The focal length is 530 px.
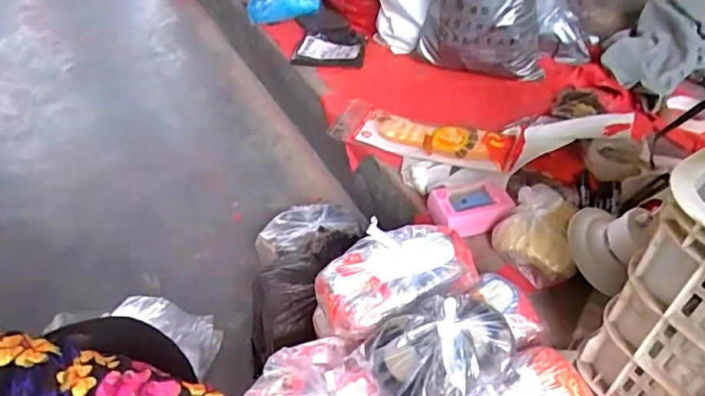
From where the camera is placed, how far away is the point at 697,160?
416 mm

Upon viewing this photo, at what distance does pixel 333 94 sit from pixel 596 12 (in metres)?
0.74

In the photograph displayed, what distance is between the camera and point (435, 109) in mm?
1061

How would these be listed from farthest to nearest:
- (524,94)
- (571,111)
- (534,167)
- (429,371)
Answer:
(524,94), (571,111), (534,167), (429,371)

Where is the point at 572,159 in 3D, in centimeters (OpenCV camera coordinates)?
(36.4, -6.4, 87.0)

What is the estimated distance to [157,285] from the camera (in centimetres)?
98.1

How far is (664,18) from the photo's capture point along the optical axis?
111.0 centimetres

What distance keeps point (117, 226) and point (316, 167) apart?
0.43m

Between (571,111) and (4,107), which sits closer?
(571,111)

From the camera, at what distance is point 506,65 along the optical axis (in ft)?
3.33

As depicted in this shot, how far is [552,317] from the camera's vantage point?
705 millimetres

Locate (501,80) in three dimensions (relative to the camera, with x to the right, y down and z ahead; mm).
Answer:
(293, -231, 1032)

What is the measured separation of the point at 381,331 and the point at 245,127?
2.642ft

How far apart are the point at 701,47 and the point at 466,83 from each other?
47.2 cm

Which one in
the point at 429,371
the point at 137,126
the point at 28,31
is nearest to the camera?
the point at 429,371

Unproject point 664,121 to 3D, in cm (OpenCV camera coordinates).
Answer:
(58.0, -14.2, 97.7)

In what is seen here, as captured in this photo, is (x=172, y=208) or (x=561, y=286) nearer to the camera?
(x=561, y=286)

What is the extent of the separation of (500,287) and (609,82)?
0.59m

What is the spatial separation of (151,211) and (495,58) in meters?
0.74

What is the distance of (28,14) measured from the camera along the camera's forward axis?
1.73 meters

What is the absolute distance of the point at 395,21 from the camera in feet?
3.58

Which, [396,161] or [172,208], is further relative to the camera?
[172,208]

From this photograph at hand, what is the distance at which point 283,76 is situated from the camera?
1140mm
